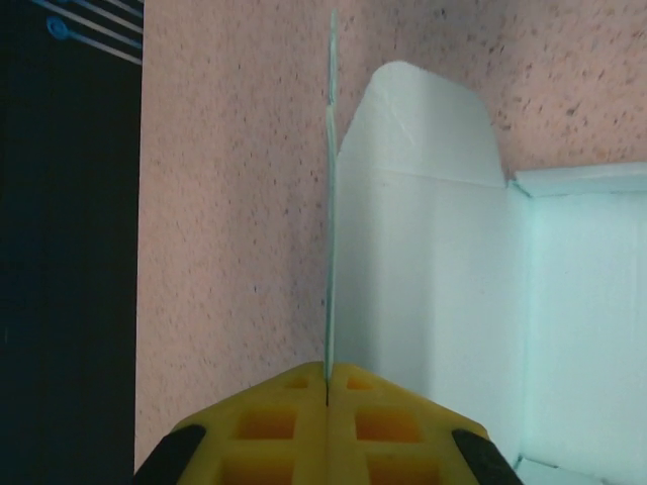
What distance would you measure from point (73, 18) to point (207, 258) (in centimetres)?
27.9

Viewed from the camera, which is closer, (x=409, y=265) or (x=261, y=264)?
(x=409, y=265)

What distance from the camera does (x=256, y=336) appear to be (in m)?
0.33

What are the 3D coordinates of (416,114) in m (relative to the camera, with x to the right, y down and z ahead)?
(0.032, -0.044, 0.136)

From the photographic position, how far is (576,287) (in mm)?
199

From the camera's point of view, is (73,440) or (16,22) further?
(73,440)

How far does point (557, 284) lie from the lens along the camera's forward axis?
0.20m

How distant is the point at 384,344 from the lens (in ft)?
0.42

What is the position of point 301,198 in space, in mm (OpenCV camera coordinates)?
(-17, -34, 305)

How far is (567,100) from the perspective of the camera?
0.20 m

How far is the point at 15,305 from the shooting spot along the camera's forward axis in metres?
0.35

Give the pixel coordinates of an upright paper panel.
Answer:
(331,244)

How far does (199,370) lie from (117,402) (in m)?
0.12

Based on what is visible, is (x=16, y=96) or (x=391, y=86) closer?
(x=391, y=86)

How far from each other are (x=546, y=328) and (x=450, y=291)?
0.09 m

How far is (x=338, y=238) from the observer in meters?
0.11

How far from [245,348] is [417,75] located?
268mm

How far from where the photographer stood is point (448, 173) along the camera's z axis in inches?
5.91
